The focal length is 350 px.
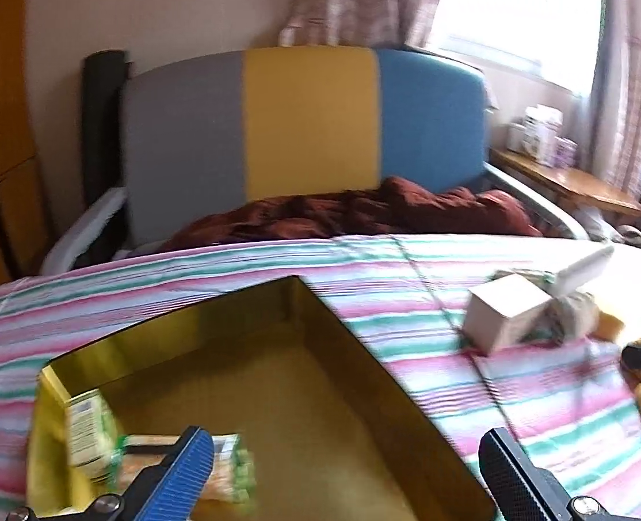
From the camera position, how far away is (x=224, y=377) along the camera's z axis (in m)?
0.299

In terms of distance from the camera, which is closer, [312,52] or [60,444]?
[60,444]

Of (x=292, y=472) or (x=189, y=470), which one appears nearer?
(x=189, y=470)

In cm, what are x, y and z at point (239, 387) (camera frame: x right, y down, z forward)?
(-7.3, 10.8, 29.0)

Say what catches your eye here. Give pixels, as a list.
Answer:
- window (514,2)

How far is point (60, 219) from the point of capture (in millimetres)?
1170

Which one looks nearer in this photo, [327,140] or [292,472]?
[292,472]

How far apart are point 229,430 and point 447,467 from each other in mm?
168

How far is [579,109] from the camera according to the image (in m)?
1.250

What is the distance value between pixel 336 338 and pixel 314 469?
0.112 meters

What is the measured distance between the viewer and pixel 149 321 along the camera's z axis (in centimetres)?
29.6

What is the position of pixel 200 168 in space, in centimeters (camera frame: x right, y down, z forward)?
(-34.0, -27.1, 94.9)

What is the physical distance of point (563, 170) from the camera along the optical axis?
1178 millimetres

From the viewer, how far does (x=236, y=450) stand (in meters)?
0.220

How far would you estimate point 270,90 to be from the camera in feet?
3.005

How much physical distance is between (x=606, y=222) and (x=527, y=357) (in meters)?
1.164

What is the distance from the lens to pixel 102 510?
0.056 metres

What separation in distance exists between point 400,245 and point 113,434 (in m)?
0.442
